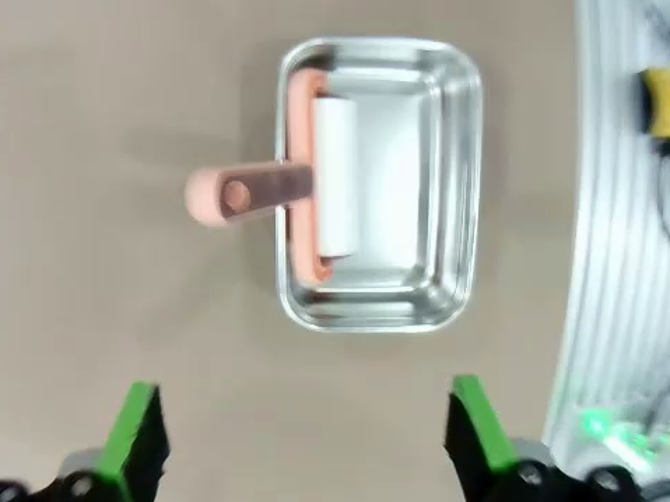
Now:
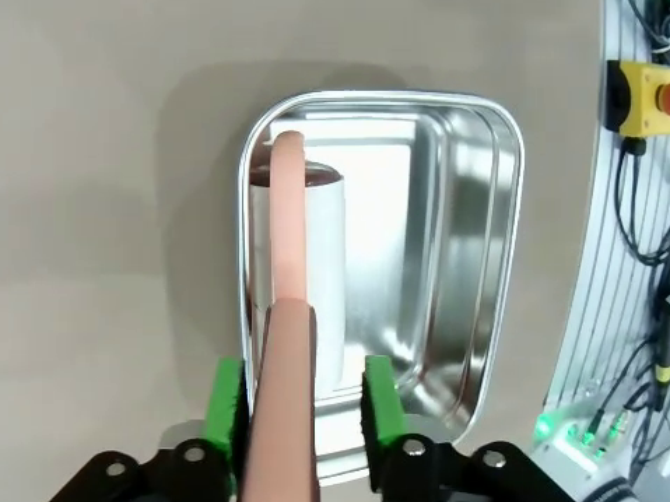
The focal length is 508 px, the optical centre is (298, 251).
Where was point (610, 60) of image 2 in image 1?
[640, 71]
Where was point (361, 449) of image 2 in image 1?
[373, 320]
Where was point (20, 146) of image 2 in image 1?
[157, 84]
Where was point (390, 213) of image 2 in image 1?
[405, 147]
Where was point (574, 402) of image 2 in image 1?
[627, 404]
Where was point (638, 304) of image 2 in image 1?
out of view
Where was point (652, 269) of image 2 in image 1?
out of view
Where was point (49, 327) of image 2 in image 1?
[159, 207]
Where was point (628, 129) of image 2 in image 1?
[656, 130]
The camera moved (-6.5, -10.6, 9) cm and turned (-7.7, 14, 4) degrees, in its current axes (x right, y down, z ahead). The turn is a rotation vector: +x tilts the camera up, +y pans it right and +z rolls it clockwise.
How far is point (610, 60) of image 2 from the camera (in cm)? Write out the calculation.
Match in image 1: (640, 71)
Lens distortion: too large to triangulate
Depth ≈ 44.7 cm
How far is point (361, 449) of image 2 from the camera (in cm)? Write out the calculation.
Match in image 1: (373, 320)
Lens distortion: too large to triangulate
Depth ≈ 25.5 cm
